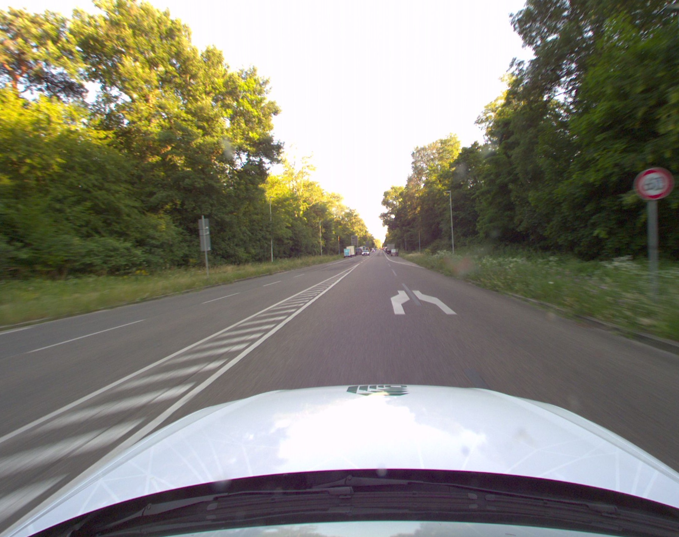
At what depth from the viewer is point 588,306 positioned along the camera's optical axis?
7378 mm

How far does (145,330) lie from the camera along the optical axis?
8779 mm

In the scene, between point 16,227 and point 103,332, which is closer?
point 103,332

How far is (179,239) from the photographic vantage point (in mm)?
30362

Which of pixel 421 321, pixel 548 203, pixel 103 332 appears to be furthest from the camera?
pixel 548 203

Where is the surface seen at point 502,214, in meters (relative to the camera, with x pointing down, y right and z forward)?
(-4.27, 13.00, 27.93)

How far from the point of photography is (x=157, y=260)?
2525 centimetres

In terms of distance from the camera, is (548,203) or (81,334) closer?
(81,334)

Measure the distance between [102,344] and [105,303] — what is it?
7527 millimetres

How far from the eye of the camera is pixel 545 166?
1750 centimetres

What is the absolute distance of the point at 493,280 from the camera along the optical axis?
13505 mm

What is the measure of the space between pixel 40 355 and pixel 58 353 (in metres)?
0.26

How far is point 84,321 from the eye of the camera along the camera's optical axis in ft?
38.3

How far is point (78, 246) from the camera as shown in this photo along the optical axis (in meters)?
20.0

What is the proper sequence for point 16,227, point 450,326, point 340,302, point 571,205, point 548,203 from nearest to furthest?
point 450,326 < point 340,302 < point 571,205 < point 548,203 < point 16,227

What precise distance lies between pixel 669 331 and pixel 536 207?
1922cm

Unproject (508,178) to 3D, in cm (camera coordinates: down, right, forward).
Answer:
(-672, 1280, 2624)

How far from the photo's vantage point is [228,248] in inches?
1365

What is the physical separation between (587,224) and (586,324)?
1107 cm

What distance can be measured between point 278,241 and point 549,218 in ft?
136

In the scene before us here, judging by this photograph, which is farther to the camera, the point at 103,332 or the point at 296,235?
the point at 296,235

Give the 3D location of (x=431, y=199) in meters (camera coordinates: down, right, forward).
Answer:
(-12.99, 17.60, 67.43)

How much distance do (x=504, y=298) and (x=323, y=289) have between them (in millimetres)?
7006
